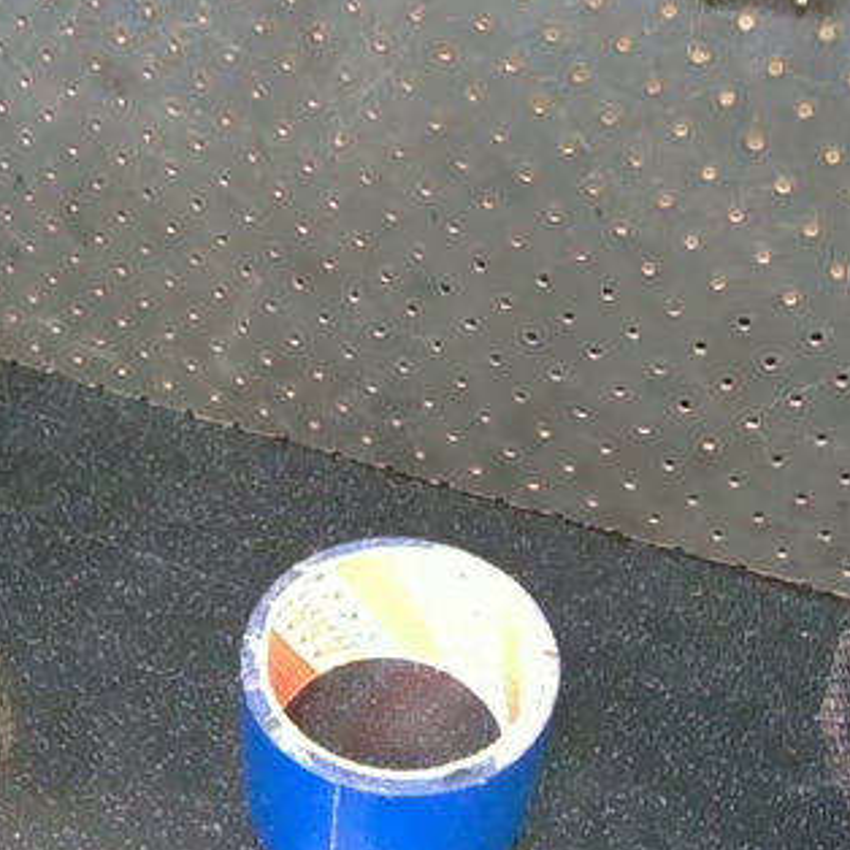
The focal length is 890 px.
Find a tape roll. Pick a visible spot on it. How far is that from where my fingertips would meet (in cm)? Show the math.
Where the fingertips would meet: pixel (422, 651), depth ≈ 9.9 cm
Tape roll: pixel (385, 602), depth ≈ 29.3 cm
Ahead = object depth - fingertip depth = 29.3 - 9.9 = 19.4 cm
Right of the fingertips ≈ -1.2 cm
Down from the fingertips ≈ 4.3 cm
Straight-line distance = √(ahead² + right² + down²) = √(19.4² + (-1.2)² + 4.3²) = 19.9 cm
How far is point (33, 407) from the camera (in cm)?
42.8
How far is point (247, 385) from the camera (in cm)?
42.0
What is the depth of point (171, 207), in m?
0.397
